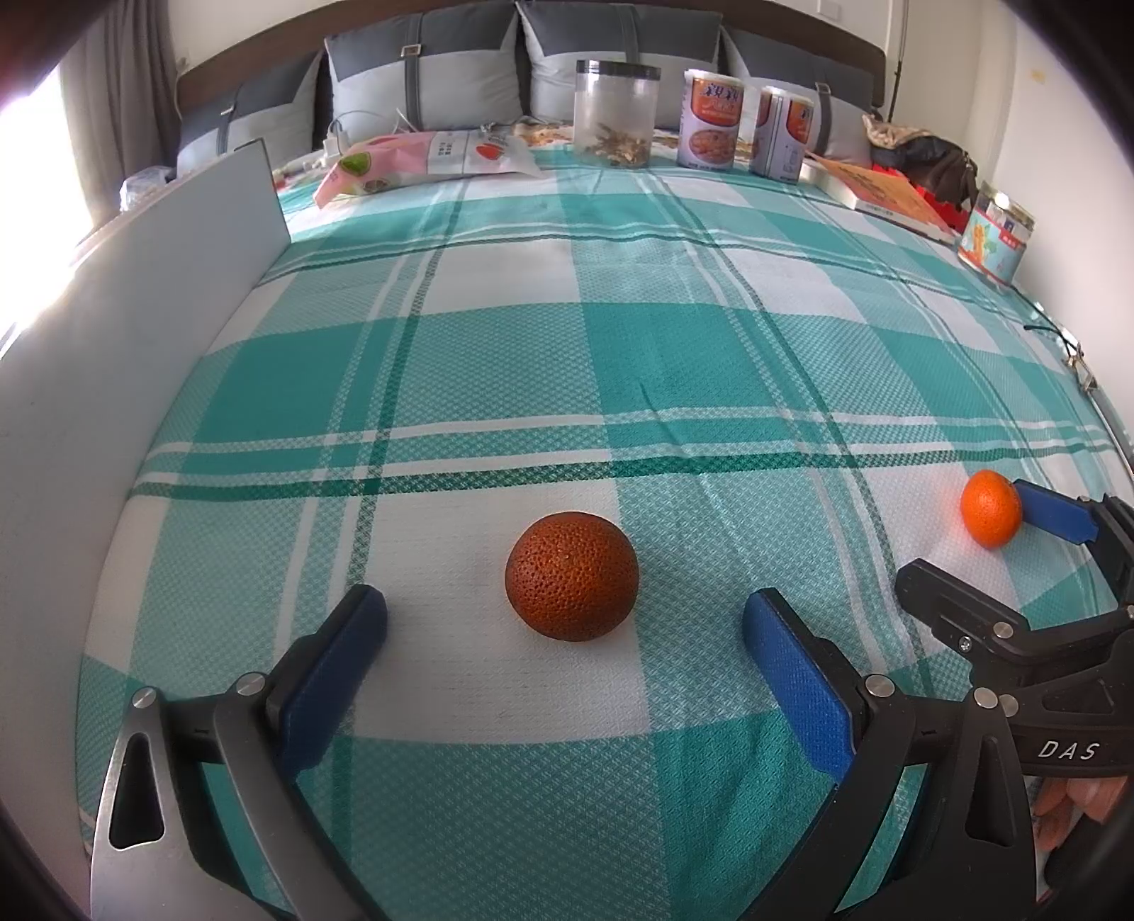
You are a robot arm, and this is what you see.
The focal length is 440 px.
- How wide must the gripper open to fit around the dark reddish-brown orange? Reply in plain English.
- The estimated width of the dark reddish-brown orange is 0.031 m.
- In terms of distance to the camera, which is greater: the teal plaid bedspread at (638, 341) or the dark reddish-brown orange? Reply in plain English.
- Measured from the camera, the farther of the teal plaid bedspread and the dark reddish-brown orange is the teal plaid bedspread.
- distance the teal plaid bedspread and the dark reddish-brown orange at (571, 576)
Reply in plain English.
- In the real scene, the teal plaid bedspread and the dark reddish-brown orange are separated by 0.118 m, point to point.
